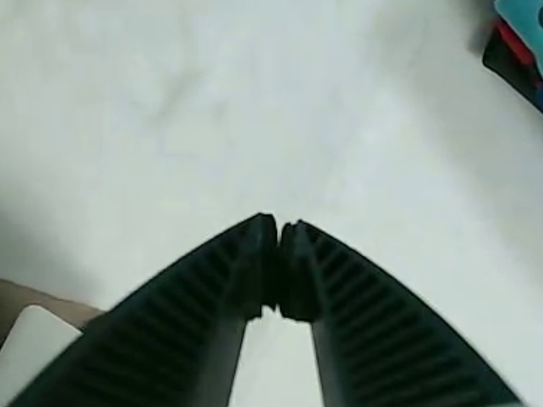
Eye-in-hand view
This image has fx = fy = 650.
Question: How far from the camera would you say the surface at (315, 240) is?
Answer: approx. 0.129 m

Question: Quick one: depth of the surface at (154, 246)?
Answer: approx. 0.250 m

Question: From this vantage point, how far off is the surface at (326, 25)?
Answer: approx. 0.224 m

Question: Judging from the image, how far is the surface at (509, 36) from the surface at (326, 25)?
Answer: approx. 0.063 m

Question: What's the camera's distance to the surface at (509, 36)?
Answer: approx. 0.213 m

